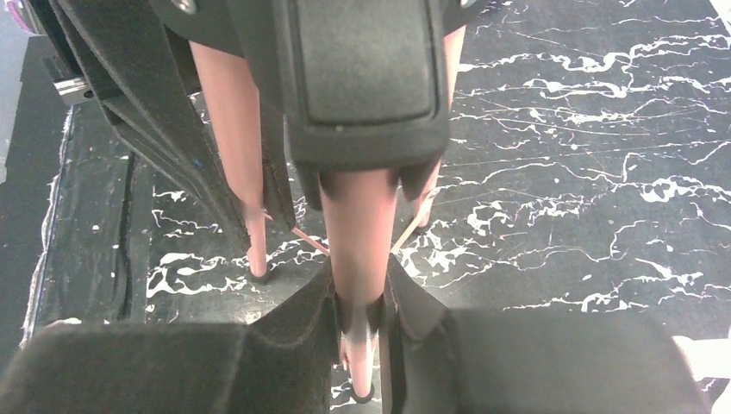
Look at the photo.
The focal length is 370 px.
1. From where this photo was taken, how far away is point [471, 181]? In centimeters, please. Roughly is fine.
around 39cm
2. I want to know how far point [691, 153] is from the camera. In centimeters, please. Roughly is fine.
around 41cm
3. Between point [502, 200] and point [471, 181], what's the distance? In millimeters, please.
around 37mm
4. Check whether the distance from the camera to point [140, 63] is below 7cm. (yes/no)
no
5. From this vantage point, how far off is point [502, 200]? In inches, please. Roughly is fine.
around 15in
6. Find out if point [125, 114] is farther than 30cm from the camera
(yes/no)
no
